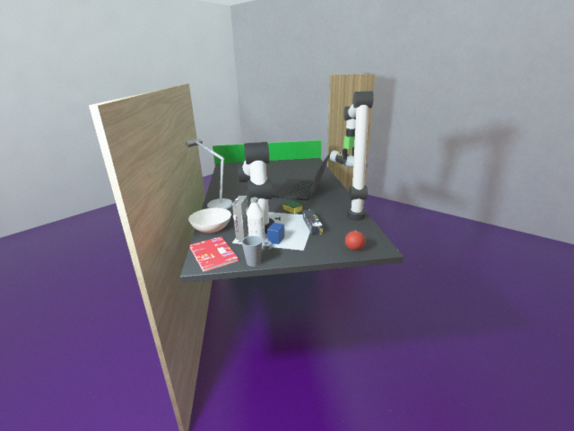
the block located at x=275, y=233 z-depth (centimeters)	128
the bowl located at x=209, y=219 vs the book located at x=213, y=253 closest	book
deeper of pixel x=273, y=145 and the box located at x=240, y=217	pixel x=273, y=145
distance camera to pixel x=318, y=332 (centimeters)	208
